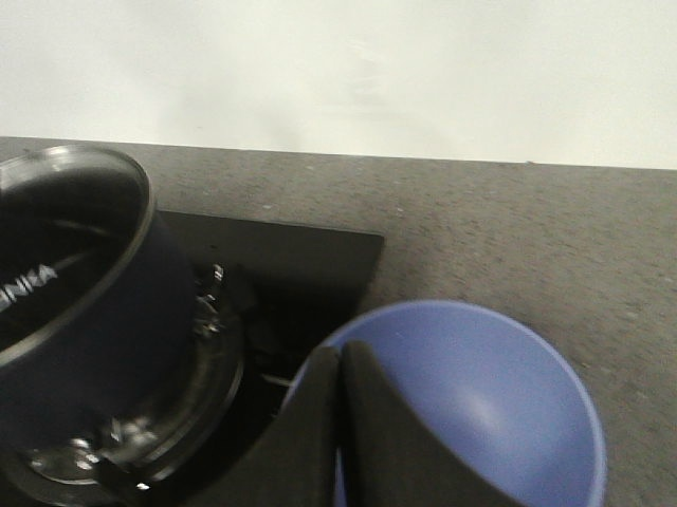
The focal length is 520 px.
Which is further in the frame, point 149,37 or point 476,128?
point 149,37

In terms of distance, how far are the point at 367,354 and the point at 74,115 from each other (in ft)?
2.128

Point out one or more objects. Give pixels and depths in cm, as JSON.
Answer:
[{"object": "pot", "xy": [117, 338], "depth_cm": 25.7}]

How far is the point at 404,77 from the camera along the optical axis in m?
0.459

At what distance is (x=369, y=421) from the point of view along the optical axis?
81 mm

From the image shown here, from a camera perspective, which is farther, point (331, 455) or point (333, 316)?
point (333, 316)

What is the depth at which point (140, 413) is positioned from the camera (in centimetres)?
32.3

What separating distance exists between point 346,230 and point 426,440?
0.373 meters

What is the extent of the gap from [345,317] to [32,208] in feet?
0.699

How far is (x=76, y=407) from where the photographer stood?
0.259 metres

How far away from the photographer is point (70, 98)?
613 millimetres

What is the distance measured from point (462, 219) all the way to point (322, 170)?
0.153 m

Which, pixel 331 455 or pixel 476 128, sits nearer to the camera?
pixel 331 455

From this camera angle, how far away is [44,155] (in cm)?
32.7

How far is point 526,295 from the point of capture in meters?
0.370

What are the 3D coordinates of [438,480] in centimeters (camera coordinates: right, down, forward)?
(1.2, 3.0, 6.5)

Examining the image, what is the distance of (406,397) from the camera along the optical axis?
0.312 metres

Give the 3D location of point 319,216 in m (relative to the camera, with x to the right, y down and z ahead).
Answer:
(-0.021, -0.024, 0.470)
